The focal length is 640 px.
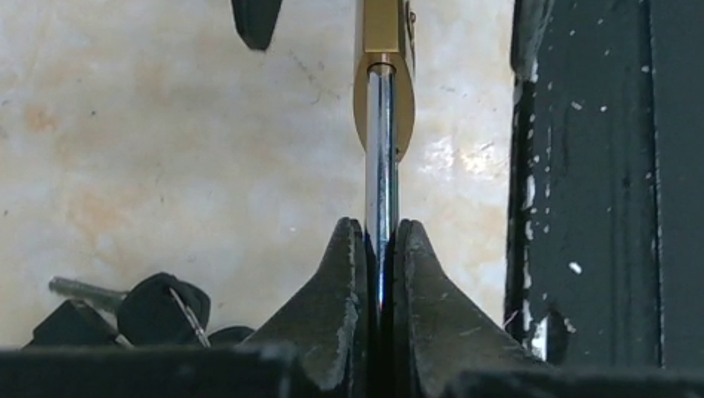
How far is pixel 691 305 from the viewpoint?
281 millimetres

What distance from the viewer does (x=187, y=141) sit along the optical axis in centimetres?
28.0

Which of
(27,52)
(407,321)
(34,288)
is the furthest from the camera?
(27,52)

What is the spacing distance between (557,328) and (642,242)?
58 millimetres

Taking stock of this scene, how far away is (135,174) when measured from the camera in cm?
27.5

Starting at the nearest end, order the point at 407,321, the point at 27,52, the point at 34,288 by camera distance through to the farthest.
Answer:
the point at 407,321 → the point at 34,288 → the point at 27,52

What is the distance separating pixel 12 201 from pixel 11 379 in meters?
0.26

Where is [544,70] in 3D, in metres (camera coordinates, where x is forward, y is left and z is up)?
(0.305, -0.094, 0.063)

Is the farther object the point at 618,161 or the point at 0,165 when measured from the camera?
the point at 618,161

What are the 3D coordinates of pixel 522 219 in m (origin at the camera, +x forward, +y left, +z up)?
(0.289, -0.077, -0.009)

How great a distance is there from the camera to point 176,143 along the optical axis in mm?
279

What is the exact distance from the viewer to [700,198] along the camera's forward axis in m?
0.29

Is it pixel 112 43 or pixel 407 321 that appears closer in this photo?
pixel 407 321

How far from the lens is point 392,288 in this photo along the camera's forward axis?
0.333 feet

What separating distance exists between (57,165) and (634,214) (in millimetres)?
255

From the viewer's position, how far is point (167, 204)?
273mm

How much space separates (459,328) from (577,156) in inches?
9.18

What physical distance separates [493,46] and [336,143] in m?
0.09

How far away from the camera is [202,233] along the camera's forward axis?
0.27 metres

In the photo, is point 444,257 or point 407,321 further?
point 444,257

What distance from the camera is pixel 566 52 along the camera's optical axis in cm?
30.8

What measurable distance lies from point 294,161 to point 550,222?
0.12 meters

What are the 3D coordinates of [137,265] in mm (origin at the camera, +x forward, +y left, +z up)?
(266, 86, -26)
